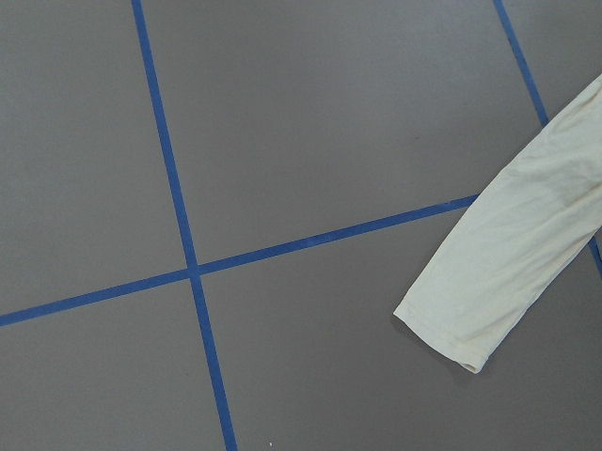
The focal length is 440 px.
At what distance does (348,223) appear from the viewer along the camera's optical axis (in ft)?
1.468

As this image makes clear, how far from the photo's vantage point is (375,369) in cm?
42.0

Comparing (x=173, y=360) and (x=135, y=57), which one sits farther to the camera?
(x=135, y=57)

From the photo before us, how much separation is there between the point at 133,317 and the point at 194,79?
0.256 m

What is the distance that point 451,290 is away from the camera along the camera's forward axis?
1.426ft

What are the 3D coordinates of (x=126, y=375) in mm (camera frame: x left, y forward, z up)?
(164, 411, -139)

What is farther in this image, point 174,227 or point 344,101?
point 344,101

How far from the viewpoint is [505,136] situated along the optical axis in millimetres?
473

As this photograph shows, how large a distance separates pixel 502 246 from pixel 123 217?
0.385 meters

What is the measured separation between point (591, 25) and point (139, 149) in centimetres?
52.9

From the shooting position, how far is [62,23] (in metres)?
0.480

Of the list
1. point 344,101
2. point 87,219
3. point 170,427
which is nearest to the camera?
point 170,427

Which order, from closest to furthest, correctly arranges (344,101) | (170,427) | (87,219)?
(170,427), (87,219), (344,101)

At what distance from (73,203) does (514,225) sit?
1.477ft

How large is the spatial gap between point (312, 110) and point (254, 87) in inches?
2.67

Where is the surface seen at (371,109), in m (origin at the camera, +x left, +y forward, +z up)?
(-0.075, 0.473, 0.129)

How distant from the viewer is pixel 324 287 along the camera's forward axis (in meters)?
0.434

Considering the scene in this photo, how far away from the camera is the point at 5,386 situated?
405mm

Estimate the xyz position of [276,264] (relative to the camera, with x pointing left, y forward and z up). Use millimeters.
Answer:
(25, 437, -36)

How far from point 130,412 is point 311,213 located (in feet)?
0.837

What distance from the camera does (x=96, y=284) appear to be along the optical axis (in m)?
0.426

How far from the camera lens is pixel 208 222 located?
1.451ft
